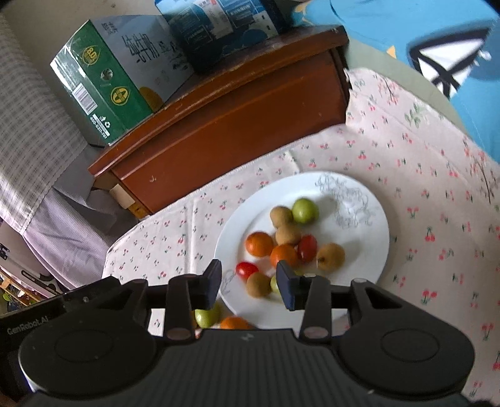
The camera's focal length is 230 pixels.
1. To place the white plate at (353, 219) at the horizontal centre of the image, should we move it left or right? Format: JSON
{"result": "left"}
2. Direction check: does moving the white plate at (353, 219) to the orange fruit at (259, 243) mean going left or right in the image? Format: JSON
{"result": "left"}
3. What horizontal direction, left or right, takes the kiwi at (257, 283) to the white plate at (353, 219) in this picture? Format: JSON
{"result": "right"}
